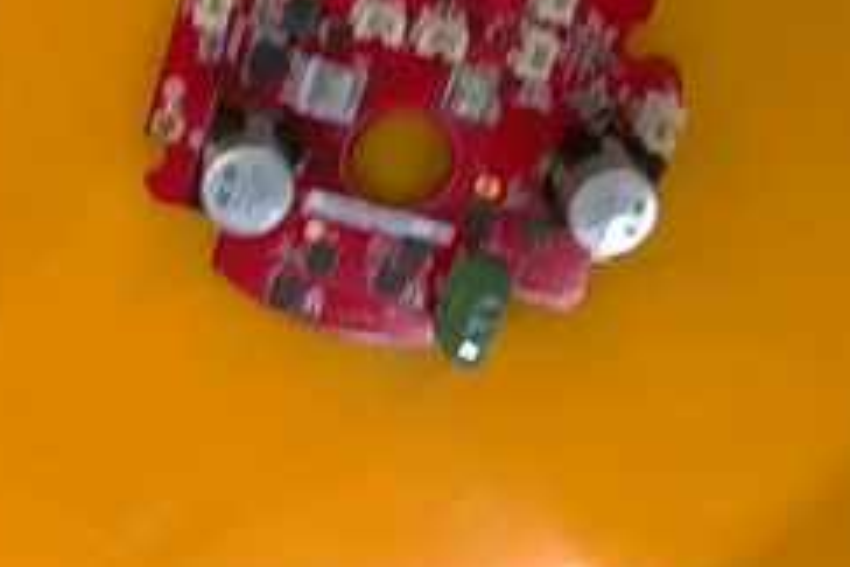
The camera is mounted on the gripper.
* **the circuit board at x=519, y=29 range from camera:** 9 in
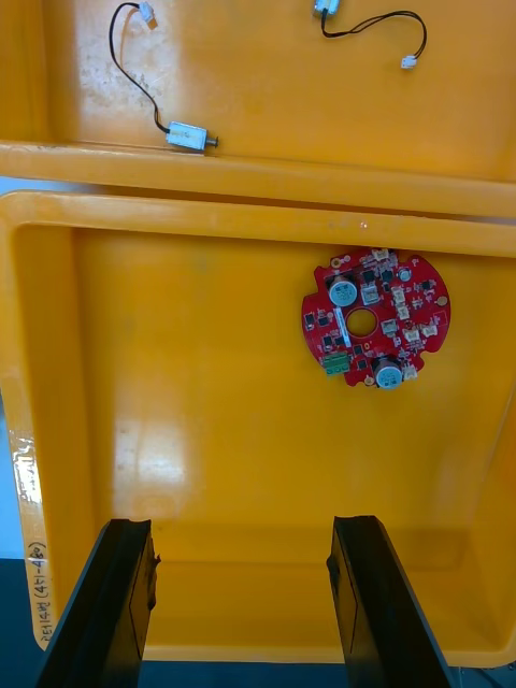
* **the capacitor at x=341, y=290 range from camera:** 10 in
